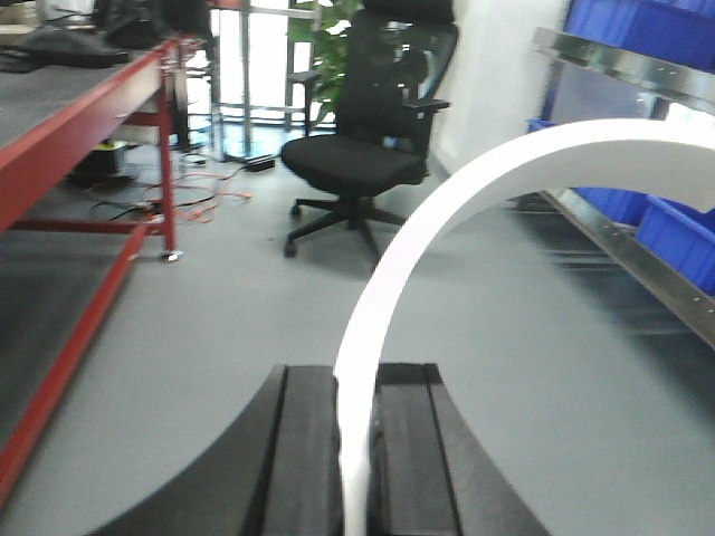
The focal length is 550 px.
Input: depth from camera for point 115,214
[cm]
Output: Roughly 248.4 cm from the viewpoint.
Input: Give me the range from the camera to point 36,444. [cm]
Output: I'd estimate 133.0 cm.
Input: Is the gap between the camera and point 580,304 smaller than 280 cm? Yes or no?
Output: yes
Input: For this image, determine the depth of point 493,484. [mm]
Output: I'd say 76 mm.
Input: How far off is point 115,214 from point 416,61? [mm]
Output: That's roughly 1468 mm.
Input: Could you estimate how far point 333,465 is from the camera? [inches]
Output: Estimated at 3.2 in.
